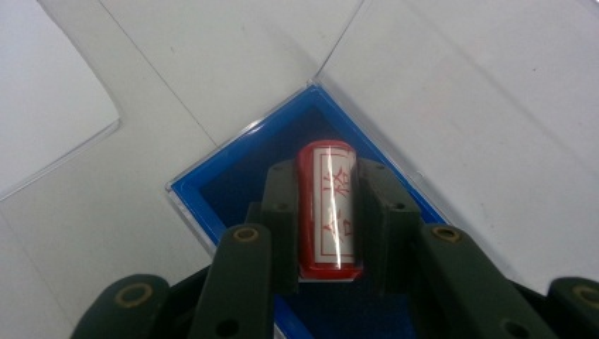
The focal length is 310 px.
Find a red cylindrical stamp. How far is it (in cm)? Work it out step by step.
Location: (325, 160)
Opposite edges: (327, 140), (330, 278)
Size in pixels = √((330 - 327)² + (278 - 140)²) = 138 px
Physical size ≈ 4.0 cm
Distance from the camera = focal length · physical size / size in pixels = 310 · 4.0 / 138 = 9.0 cm
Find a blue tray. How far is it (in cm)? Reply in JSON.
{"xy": [334, 310], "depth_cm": 12.2}
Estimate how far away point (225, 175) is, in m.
0.132
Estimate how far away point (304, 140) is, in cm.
14.1
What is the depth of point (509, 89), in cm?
18.0
